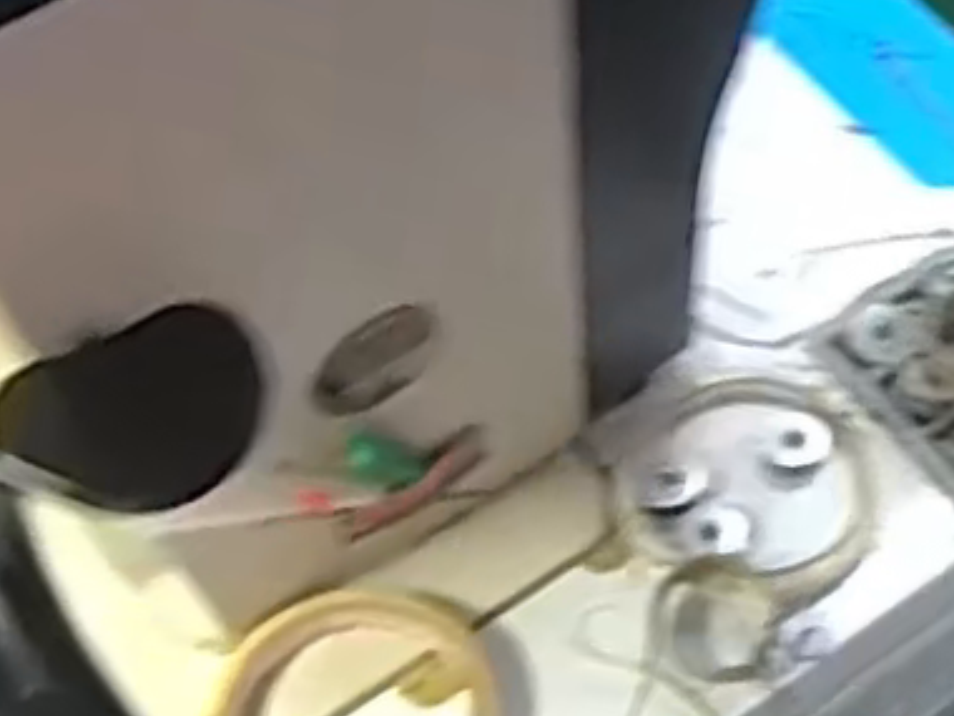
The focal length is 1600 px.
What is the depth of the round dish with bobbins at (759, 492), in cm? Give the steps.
Edge pixels: (609, 480), (879, 480)
Actual span ≈ 9.4 cm
Apparent span = 879 - 609 = 270 px
Distance = focal length · actual span / apparent span = 1600 · 9.4 / 270 = 55.7 cm
